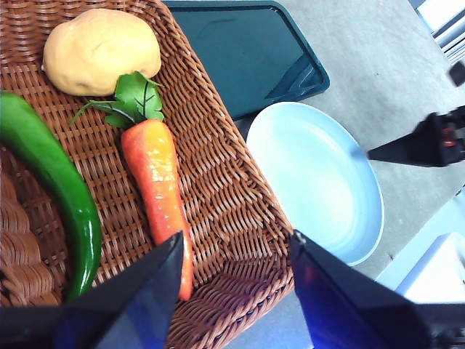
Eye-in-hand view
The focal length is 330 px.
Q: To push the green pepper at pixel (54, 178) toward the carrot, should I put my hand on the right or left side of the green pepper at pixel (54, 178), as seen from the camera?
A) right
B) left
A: B)
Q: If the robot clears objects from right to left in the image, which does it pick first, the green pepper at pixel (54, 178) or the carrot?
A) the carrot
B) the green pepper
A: A)
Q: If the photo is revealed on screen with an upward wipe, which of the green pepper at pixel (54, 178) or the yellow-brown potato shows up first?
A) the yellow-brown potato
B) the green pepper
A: B)
